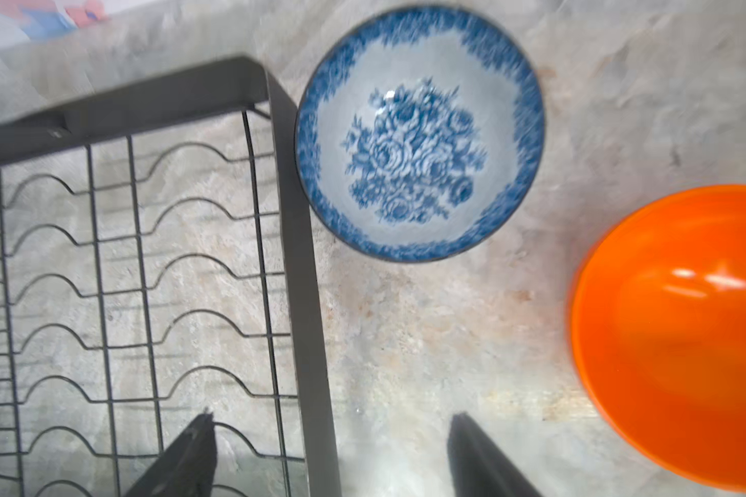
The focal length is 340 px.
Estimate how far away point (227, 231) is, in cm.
24.5
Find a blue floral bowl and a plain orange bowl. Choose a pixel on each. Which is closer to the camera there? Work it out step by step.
Blue floral bowl: pixel (421, 123), depth ≈ 21.3 cm
Plain orange bowl: pixel (711, 302), depth ≈ 16.0 cm
Compare the depths: 16.0 < 21.3
Closer: plain orange bowl
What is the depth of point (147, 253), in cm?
25.9
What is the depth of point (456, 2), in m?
0.220
